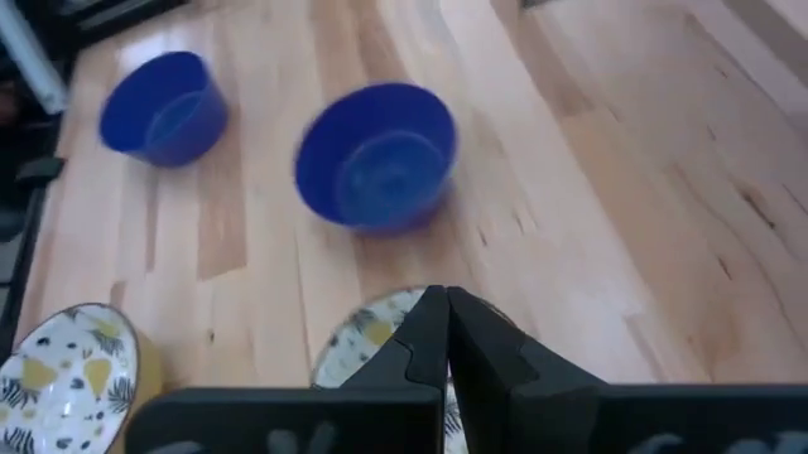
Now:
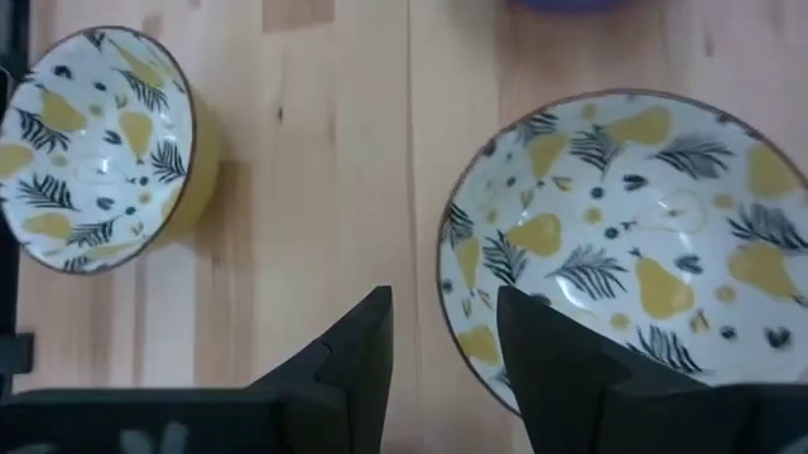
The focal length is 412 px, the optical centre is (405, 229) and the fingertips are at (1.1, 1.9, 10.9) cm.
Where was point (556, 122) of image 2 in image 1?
[374, 315]
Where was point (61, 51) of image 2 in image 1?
[43, 328]
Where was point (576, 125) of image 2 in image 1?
[390, 313]
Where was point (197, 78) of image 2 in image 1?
[149, 323]
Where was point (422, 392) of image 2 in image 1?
out of view
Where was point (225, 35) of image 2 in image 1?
[171, 288]
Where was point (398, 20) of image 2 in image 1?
[290, 258]
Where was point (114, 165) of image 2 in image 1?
[75, 407]
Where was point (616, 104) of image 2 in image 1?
[406, 295]
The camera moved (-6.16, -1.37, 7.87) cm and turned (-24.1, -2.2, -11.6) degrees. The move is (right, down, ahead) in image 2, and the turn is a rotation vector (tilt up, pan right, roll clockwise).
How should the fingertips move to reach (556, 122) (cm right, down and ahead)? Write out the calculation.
Match in image 1: (374, 315)
Lens distortion: small
Without the rotation = (374, 315) rotated by (24.1, 2.2, 11.6) degrees = (391, 134)
Shift in x = 391 - 556 = -165 px
Pixels from centre = 391 - 405 = -14 px
Depth = (focal length * move right - pixels from centre * move ahead) / shift = (412 * (-6.16) - (-14) * 7.87) / (-165) = (-2537.92 - (-110.18)) / (-165) = -2427.74 / (-165) = 14.7 cm
Right of the camera = (x - centre x) * depth / focal length = (556 - 405) * 14.7 / 412 = 5.4 cm
Down from the camera = (y - centre y) * depth / focal length = (122 - 229) * 14.7 / 412 = -3.8 cm
Offset = (right, down, depth) - fingertips = (5.4, -3.8, 14.7) - (1.1, 1.9, 10.9) = (4.3, -5.7, 3.8) cm
Would the fingertips close on that exact spot? no
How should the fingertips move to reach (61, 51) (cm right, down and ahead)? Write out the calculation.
Match in image 1: (43, 328)
Lens distortion: small, but the parallax is too slight for a reliable depth
Estimated depth ~ 20.2 cm
Right of the camera ~ -17.1 cm
Down from the camera ~ -8.9 cm
Offset = (right, down, depth) - fingertips = (-17.1, -8.9, 20.2) - (1.1, 1.9, 10.9) = (-18.2, -10.8, 9.3) cm
Would the fingertips close on that exact spot? no
